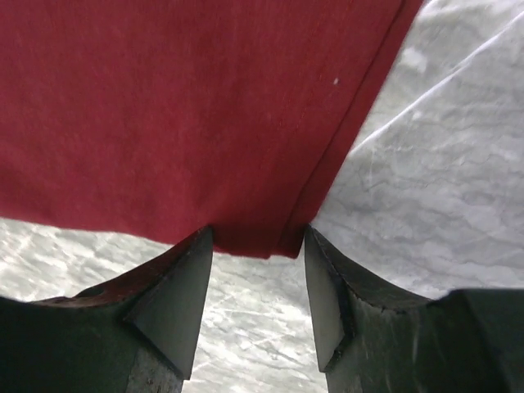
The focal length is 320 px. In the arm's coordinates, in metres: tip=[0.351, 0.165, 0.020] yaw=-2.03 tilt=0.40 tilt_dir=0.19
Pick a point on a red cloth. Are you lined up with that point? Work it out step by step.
Red cloth: at (160, 119)
Going straight down, the gripper lands at: (259, 230)
Gap right in the picture: about -0.041 m
Gap up in the picture: about 0.050 m
Picture right, in the arm's axes = (cos(yaw), sin(yaw)) = (cos(-2.03), sin(-2.03)) = (-0.443, -0.896)
Picture up, in the arm's axes = (-sin(yaw), cos(yaw)) = (0.896, -0.443)
Move = gap right * picture right + gap up * picture up = -0.041 * (-0.443, -0.896) + 0.050 * (0.896, -0.443) = (0.063, 0.015) m
New position = tip + move = (0.351, 0.165) + (0.063, 0.015) = (0.414, 0.180) m
Distance to move = sqrt(0.063^2 + 0.015^2) = 0.065 m
Lined up (within 0.02 m)? 0.065 >= 0.02, so no
